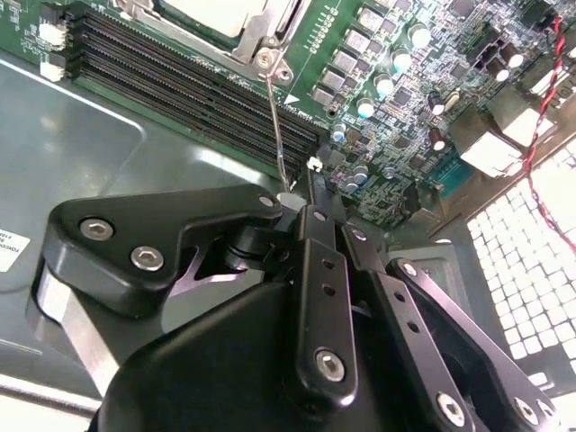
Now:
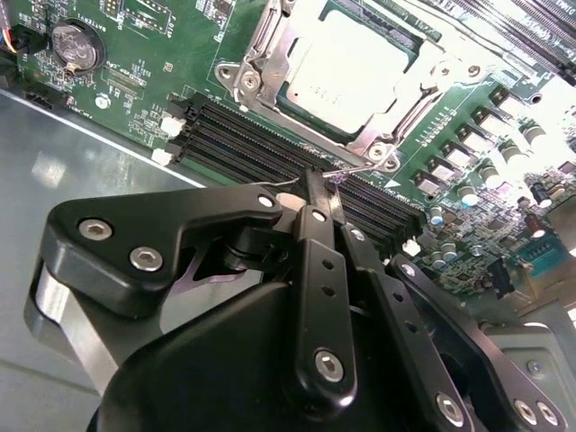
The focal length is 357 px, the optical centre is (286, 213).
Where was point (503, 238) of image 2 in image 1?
[412, 158]
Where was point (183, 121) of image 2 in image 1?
[62, 29]
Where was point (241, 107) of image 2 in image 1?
[123, 15]
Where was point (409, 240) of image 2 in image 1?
[312, 157]
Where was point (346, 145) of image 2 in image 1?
[231, 52]
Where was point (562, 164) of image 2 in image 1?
[453, 67]
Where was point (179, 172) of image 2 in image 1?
[78, 94]
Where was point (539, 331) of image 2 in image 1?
[441, 244]
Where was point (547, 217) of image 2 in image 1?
[449, 130]
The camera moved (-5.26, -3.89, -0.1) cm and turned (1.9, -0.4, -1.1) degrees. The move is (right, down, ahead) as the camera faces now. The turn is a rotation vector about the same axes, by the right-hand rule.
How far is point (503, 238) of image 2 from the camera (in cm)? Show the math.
Match in image 1: (412, 158)
Lens distortion: small
With the camera's turn undone = (412, 158) rotated by (-1.9, 0.4, 1.1) degrees = (415, 172)
Disparity in x = 415 - 503 = -88 px
Pixels from centre = 415 - 286 = 129 px
Depth = (focal length * move right - pixels from centre * move ahead) / disparity = (357 * (-5.26) - 129 * (-0.1)) / (-88) = (-1877.82 - (-12.9)) / (-88) = -1864.92 / (-88) = 21.2 cm
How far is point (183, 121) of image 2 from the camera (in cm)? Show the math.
Match in image 1: (62, 29)
Lens distortion: small
With the camera's turn undone = (62, 29) rotated by (-1.9, 0.4, 1.1) degrees = (72, 40)
Disparity in x = 72 - 183 = -111 px
Pixels from centre = 72 - 286 = -214 px
Depth = (focal length * move right - pixels from centre * move ahead) / disparity = (357 * (-5.26) - (-214) * (-0.1)) / (-111) = (-1877.82 - 21.4) / (-111) = -1899.22 / (-111) = 17.1 cm
